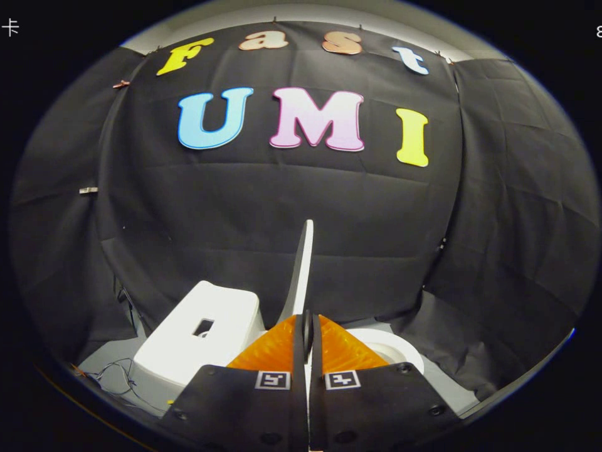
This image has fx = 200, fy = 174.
(1) How far is the spot at (474,208) from the spot at (338,301)?
A) 0.547 m
B) 0.896 m
Solution: B
(2) Which would the camera see as farther away: the spot at (474,208) or the spot at (338,301)?
A) the spot at (338,301)
B) the spot at (474,208)
Solution: A
(3) What depth would a depth sensor at the camera report for the spot at (331,208)?
A) 0.822 m
B) 2.651 m
C) 1.476 m
D) 0.458 m
Solution: A
